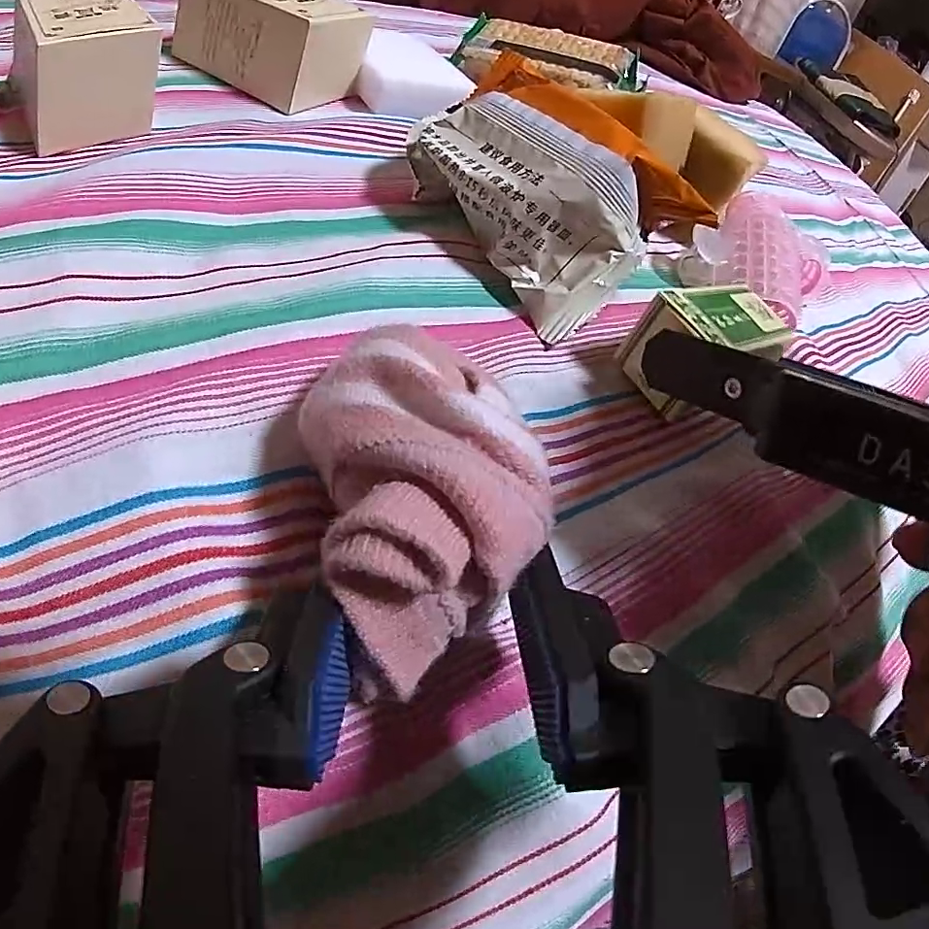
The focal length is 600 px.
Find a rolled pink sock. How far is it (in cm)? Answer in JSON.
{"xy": [426, 475], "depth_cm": 9.8}
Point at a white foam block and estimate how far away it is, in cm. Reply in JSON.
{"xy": [416, 72], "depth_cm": 27.9}
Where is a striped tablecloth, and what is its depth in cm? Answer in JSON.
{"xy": [111, 339], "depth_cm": 14.3}
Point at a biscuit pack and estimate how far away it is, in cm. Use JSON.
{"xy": [547, 48], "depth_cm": 30.4}
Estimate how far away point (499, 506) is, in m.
0.098
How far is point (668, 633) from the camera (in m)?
0.135
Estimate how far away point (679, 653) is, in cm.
13.2
